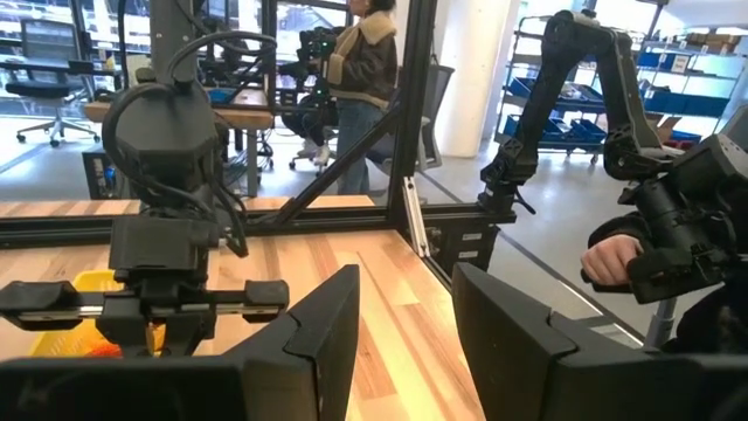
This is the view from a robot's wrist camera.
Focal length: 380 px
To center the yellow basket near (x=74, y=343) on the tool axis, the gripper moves 11.9in to the left and 7.3in down.
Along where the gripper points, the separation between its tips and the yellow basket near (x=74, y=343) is 7.9in.
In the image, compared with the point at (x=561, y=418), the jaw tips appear higher.
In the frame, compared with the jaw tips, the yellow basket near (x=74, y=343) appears lower.
